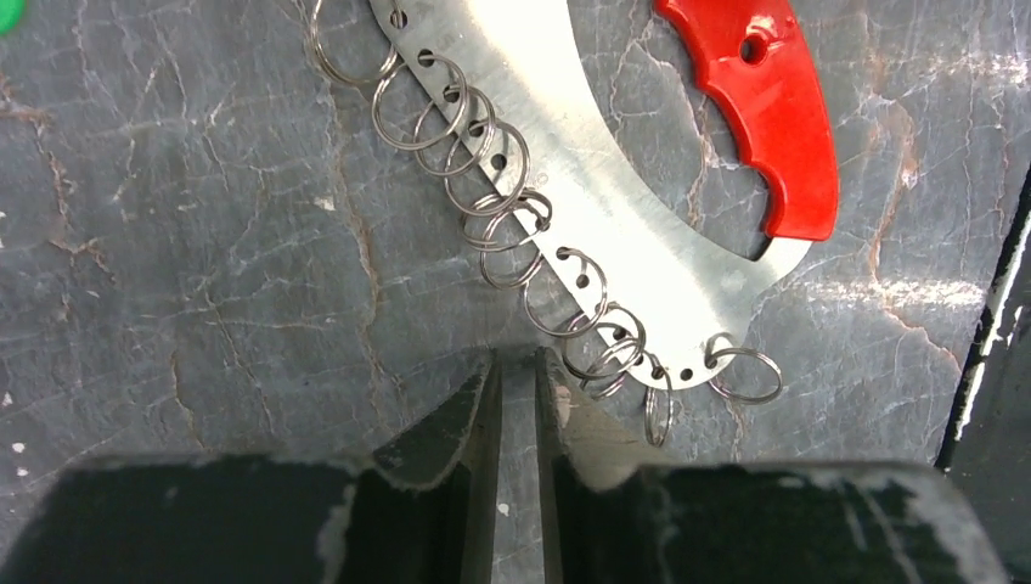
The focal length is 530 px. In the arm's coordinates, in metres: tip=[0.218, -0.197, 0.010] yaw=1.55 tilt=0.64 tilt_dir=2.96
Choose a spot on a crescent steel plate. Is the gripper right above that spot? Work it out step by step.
Crescent steel plate: pixel (607, 183)
Going straight down, the gripper lands at: (515, 355)
Gap right in the image ~ 0.025 m
Gap up in the image ~ 0.049 m
Image right, in the arm's axes = (cos(yaw), sin(yaw)) = (cos(1.55), sin(1.55)) = (0.021, 1.000)
Image up, in the arm's axes = (-sin(yaw), cos(yaw)) = (-1.000, 0.021)
Move = gap right * image right + gap up * image up = 0.025 * (0.021, 1.000) + 0.049 * (-1.000, 0.021) = (-0.048, 0.026) m
Target = tip + move = (0.218, -0.197) + (-0.048, 0.026) = (0.170, -0.171) m
Distance to move = sqrt((-0.048)**2 + 0.026**2) = 0.055 m
Lined up (within 0.02 m)? 0.055 >= 0.02, so no
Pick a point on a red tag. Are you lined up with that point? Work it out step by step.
Red tag: pixel (755, 110)
Going straight down, the gripper lands at: (515, 355)
Gap right in the image ~ 0.065 m
Gap up in the image ~ 0.067 m
Image right, in the arm's axes = (cos(yaw), sin(yaw)) = (cos(1.55), sin(1.55)) = (0.021, 1.000)
Image up, in the arm's axes = (-sin(yaw), cos(yaw)) = (-1.000, 0.021)
Move = gap right * image right + gap up * image up = 0.065 * (0.021, 1.000) + 0.067 * (-1.000, 0.021) = (-0.066, 0.066) m
Target = tip + move = (0.218, -0.197) + (-0.066, 0.066) = (0.152, -0.131) m
Distance to move = sqrt((-0.066)**2 + 0.066**2) = 0.093 m
Lined up (within 0.02 m)? 0.093 >= 0.02, so no
